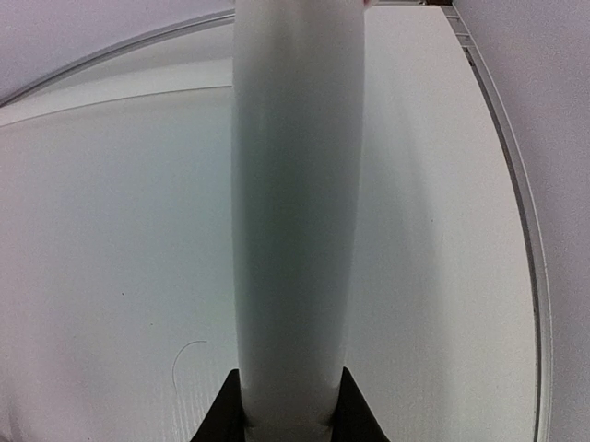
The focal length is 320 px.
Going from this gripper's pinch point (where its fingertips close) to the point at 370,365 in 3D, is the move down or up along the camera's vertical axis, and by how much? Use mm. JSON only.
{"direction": "down", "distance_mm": 42}

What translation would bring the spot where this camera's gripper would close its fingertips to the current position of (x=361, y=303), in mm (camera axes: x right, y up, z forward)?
(46, -2, 105)

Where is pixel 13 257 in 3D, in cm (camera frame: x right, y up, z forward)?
(-29.4, -3.8, 25.0)

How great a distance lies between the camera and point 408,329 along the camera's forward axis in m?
0.19

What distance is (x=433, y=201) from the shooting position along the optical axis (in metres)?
0.21

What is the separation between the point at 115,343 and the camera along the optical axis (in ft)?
0.70

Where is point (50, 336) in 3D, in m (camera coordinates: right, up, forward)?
(-0.219, -0.106, 0.222)

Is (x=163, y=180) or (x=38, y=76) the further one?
(x=38, y=76)

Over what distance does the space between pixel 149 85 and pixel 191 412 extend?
291mm

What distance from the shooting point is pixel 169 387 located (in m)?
0.20

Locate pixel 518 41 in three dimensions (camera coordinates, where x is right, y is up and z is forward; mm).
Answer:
(193, 151, 188)

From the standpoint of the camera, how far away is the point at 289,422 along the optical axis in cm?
6.8

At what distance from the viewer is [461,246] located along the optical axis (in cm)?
19.8

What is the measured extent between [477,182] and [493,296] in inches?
3.30

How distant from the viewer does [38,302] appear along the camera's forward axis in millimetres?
232

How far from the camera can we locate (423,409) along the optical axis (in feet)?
0.57

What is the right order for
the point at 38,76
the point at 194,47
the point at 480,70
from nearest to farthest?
1. the point at 480,70
2. the point at 194,47
3. the point at 38,76

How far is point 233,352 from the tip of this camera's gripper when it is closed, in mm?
121

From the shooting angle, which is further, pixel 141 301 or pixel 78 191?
pixel 78 191

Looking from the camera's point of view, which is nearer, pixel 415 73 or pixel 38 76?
pixel 415 73

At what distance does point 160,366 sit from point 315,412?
7.09 inches

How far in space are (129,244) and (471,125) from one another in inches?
11.44

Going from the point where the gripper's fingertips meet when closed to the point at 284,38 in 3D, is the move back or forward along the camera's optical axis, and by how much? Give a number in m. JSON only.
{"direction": "back", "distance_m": 0.043}

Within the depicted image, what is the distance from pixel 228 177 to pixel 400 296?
15.0cm

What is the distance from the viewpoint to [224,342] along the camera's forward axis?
20.4 cm

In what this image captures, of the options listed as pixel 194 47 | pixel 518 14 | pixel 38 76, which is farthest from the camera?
pixel 38 76

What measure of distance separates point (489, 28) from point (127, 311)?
1.326 ft
